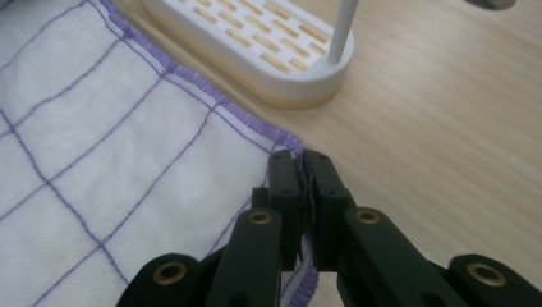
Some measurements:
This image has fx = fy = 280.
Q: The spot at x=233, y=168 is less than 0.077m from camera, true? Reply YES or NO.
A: NO
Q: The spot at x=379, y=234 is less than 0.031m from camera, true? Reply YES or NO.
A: NO
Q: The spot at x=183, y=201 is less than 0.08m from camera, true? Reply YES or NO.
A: NO
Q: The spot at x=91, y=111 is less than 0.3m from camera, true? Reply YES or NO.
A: YES
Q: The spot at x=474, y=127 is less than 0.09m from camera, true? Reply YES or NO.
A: NO
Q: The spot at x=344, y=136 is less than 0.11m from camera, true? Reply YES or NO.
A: NO
